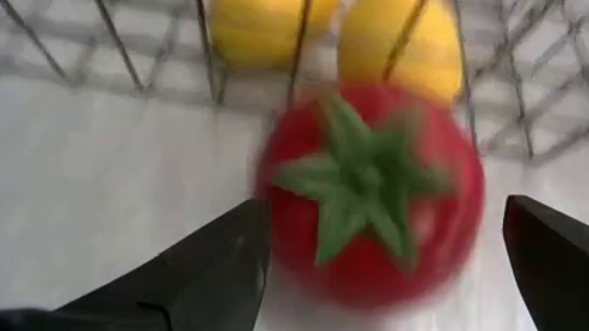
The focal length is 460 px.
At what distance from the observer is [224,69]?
0.207 metres

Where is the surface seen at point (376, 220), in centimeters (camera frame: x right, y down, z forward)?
(2.2, 1.4, 11.9)

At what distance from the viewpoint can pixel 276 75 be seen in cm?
21.0

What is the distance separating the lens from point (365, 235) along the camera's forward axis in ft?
0.395

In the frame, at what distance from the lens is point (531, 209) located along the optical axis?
92 millimetres

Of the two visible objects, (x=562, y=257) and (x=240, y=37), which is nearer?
(x=562, y=257)

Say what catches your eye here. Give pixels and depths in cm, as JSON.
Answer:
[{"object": "green stem", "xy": [365, 183], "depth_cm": 12.1}]

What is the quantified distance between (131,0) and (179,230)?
12.2cm

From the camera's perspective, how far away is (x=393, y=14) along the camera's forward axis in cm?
16.4

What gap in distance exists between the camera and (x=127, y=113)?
192mm

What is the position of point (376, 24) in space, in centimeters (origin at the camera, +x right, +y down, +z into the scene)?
(3.1, -5.2, 16.6)

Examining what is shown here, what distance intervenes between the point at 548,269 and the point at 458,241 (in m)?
0.039

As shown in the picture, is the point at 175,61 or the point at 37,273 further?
the point at 175,61

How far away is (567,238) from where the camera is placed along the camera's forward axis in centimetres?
7.6

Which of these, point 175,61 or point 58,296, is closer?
point 58,296

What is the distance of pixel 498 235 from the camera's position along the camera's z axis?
0.180m

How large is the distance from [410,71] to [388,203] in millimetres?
64

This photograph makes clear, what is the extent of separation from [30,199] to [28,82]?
5.4 centimetres
